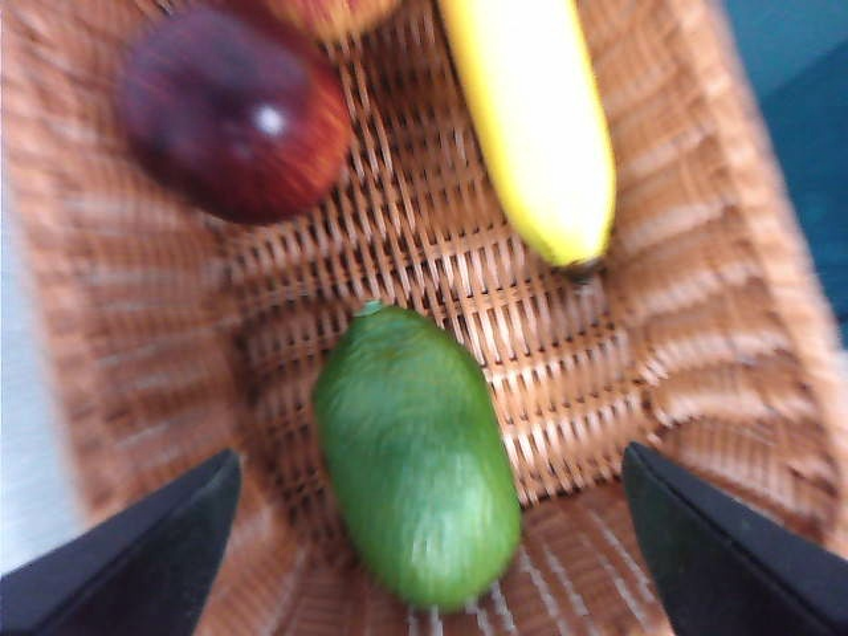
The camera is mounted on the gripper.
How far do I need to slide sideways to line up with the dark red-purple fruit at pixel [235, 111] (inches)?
Around 2.1 in left.
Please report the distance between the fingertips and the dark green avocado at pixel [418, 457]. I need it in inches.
1.3 in from the fingertips.
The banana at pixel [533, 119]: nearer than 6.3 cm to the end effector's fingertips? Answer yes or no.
no
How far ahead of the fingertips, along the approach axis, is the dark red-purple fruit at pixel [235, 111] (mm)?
About 64 mm along the axis.
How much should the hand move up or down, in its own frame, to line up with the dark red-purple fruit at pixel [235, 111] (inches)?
Move the gripper 2.6 in up.
